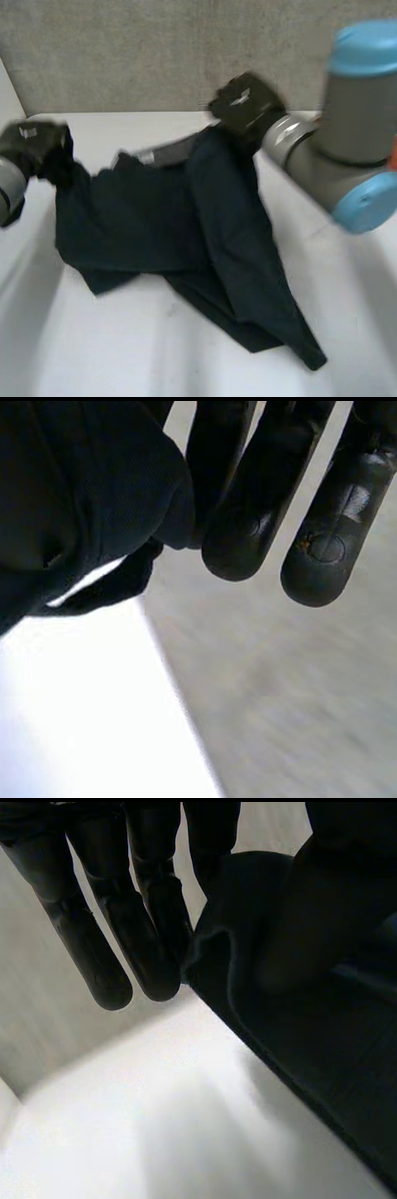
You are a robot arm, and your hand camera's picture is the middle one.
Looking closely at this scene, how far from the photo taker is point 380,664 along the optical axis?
1.787 feet

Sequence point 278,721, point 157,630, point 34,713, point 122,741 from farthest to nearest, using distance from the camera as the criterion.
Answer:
point 157,630 > point 278,721 > point 122,741 > point 34,713

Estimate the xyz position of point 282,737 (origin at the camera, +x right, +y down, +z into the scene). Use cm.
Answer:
(9.4, 15.6, 57.5)

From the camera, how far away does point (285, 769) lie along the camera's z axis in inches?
22.31

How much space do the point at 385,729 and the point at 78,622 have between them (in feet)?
1.10

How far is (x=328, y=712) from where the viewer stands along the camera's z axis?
0.56 meters

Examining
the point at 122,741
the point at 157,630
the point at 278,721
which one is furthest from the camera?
the point at 157,630

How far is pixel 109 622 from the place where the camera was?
1.899 ft

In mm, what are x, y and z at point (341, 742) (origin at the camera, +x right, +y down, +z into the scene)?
(152, 152, 546)

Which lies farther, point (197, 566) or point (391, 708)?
point (197, 566)

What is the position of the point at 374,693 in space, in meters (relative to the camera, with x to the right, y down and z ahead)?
(0.184, 0.098, 0.541)

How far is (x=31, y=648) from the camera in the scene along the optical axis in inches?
16.78

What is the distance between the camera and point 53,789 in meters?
0.36

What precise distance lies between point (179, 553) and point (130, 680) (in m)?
0.21

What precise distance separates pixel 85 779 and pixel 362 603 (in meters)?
0.35

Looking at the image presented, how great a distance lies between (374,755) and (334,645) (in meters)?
0.12

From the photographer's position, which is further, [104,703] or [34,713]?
[104,703]

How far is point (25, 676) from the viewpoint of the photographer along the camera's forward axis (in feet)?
1.32

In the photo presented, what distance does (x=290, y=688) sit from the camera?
582 mm

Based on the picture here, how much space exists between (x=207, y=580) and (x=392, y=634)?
0.759ft

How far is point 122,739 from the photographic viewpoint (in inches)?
18.63

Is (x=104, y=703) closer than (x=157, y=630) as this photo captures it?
Yes

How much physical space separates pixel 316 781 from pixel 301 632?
16.2 cm
